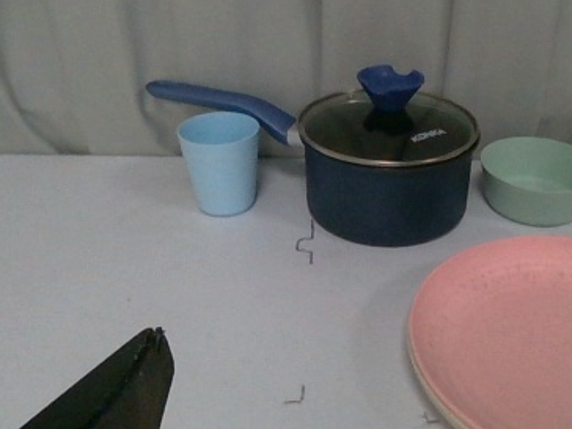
The range from the camera to the pink plate at (x=569, y=349) is 0.429 m.
The depth of pixel (x=410, y=88) is 0.541 m.
Looking through the camera, pixel (x=250, y=349) is about 0.461 m away.
The real-world distance between pixel (x=250, y=112) and pixel (x=410, y=88) is approximately 0.165 m.
The camera's distance to pixel (x=132, y=25) comes out to 0.633 m.
Ranking pixel (x=316, y=390) and pixel (x=231, y=82) by depth, the farther comes out as pixel (x=231, y=82).
From the viewpoint of this photo, pixel (x=77, y=54) is 0.648 m away.
